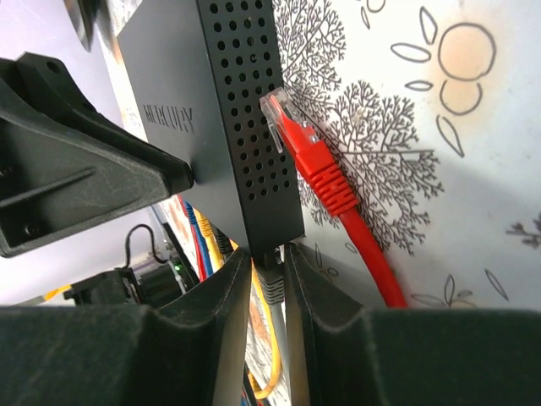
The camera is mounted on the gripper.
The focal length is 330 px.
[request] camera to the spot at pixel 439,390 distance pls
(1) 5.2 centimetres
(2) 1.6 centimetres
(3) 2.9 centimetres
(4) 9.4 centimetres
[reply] (3)
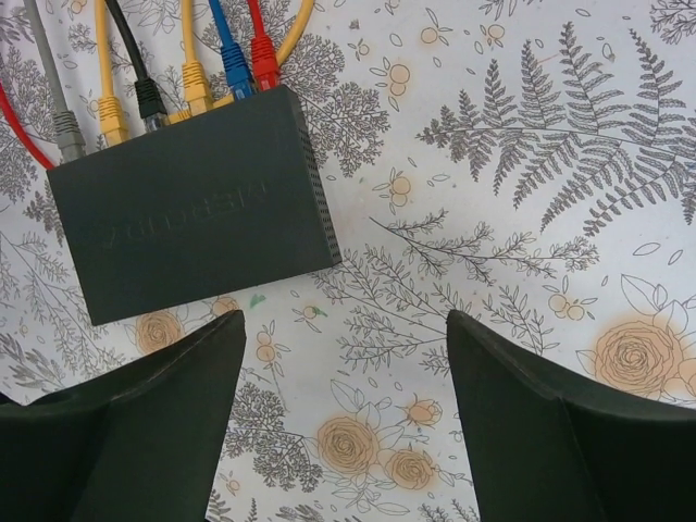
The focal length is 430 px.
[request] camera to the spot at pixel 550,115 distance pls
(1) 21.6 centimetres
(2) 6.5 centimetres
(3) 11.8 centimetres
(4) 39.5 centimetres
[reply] (1)
